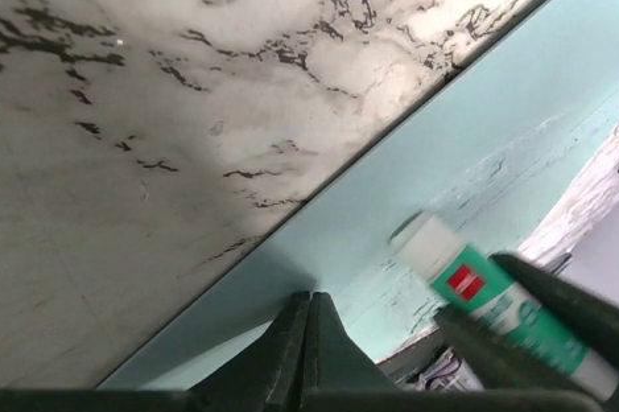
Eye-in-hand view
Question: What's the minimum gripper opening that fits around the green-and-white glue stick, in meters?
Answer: about 0.015 m

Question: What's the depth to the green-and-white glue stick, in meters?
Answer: about 0.154 m

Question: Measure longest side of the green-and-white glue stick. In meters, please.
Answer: about 0.078 m

